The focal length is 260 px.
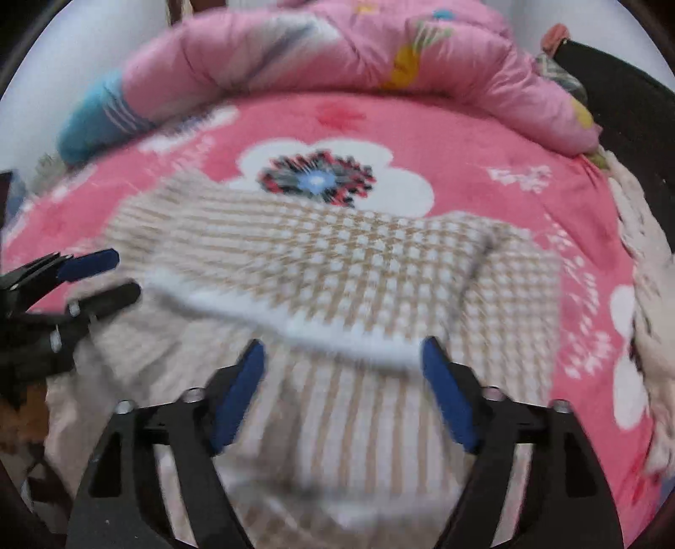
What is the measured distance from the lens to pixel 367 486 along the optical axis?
9.4 cm

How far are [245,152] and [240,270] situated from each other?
0.796 ft

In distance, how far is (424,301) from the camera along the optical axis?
0.143 meters

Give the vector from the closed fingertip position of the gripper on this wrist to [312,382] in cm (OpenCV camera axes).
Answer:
(-1.8, 1.9, 0.1)

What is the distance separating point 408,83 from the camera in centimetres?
41.2

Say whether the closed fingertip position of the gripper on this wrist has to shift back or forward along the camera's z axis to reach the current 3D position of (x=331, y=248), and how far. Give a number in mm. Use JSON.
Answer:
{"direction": "forward", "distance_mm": 30}

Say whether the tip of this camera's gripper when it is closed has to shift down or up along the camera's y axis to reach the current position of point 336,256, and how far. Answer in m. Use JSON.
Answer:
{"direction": "up", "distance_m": 0.050}

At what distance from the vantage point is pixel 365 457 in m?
0.106

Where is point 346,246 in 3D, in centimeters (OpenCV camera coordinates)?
(0.1, -2.0, 15.9)

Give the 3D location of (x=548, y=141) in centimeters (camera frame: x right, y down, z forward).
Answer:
(42.2, -28.4, 35.8)

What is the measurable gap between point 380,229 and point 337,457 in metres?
0.136

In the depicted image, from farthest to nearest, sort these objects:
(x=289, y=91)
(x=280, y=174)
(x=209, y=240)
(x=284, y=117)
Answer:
(x=289, y=91) → (x=284, y=117) → (x=280, y=174) → (x=209, y=240)

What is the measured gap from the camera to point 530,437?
5.4 cm

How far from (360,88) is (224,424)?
22.55 inches

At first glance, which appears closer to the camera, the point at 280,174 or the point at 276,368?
the point at 276,368

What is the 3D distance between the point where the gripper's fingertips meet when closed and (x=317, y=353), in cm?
1.7

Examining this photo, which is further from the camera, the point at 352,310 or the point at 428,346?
the point at 352,310

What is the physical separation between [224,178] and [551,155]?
0.583 meters

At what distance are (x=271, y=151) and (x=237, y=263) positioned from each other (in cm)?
22.2

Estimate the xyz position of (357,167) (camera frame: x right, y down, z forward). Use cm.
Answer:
(1.5, -13.0, 28.5)

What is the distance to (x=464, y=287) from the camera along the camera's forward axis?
14.8 cm

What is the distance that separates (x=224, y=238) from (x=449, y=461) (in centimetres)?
19.5

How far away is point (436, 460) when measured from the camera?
103mm

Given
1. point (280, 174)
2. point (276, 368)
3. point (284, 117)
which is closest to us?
point (276, 368)

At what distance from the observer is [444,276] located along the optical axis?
0.145 metres

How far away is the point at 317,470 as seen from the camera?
0.327 feet
